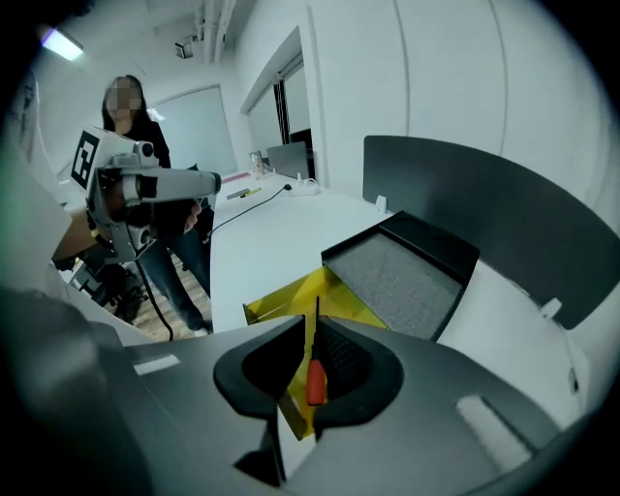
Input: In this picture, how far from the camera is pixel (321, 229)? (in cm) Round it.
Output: Depth: 45 cm.
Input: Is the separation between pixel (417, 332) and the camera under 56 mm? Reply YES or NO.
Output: NO
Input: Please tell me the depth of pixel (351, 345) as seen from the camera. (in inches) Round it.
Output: Pixel (351, 345) sits about 3 in away.
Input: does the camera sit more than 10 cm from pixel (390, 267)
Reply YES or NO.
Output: YES
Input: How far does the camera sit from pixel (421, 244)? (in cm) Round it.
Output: The camera is 24 cm from pixel (421, 244).
